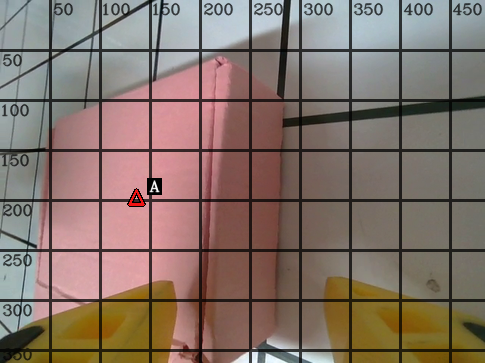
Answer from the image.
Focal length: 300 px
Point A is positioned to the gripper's left.
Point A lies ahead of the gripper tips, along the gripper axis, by 4.3 cm.
